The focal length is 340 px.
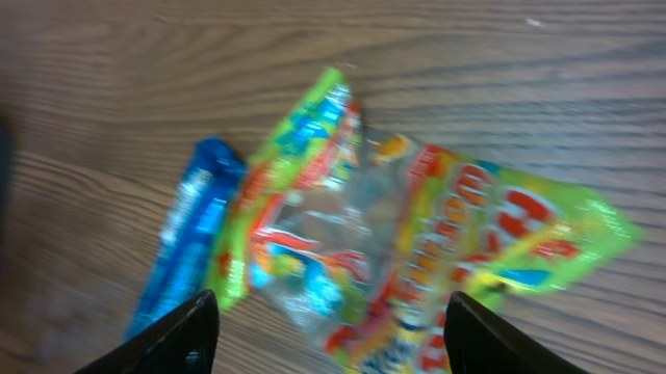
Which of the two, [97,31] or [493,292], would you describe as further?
[97,31]

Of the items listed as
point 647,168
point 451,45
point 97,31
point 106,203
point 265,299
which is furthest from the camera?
point 97,31

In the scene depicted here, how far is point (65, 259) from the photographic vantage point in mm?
279

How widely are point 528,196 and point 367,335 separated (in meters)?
0.11

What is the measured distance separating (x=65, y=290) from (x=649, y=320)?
380 mm

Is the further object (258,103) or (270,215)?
(258,103)

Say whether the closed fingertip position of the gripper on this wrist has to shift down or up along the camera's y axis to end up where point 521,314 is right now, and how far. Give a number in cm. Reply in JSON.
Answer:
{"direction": "down", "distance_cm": 2.6}

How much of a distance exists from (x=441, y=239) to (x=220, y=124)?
0.16m

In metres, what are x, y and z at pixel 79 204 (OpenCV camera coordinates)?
(-0.208, 0.015, 0.277)

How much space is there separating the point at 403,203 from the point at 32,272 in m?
0.33

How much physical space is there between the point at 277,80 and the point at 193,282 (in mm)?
133

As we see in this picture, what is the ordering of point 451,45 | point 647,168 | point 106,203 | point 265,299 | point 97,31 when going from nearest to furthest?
point 647,168, point 451,45, point 265,299, point 106,203, point 97,31

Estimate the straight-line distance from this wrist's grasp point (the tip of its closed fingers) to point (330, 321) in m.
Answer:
0.10

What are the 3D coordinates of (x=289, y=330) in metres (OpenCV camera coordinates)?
(-0.024, 0.087, 0.201)

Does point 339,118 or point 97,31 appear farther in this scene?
point 97,31

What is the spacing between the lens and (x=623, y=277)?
0.15 metres

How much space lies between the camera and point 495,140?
0.554ft

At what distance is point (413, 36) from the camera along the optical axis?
0.617ft

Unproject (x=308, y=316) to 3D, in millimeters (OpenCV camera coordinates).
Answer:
(-12, 76, 195)

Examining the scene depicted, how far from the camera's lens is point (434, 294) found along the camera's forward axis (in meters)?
0.17

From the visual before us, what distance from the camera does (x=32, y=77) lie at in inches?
12.35

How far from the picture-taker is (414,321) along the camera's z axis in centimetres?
17.5

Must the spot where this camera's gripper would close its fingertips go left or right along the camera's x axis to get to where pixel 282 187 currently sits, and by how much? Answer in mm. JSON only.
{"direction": "left", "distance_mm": 24}

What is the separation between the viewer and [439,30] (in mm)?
183

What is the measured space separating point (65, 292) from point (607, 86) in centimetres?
39.1

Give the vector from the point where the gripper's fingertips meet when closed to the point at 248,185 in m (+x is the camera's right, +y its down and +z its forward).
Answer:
(-0.042, -0.035, 0.081)

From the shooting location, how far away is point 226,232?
7.02 inches
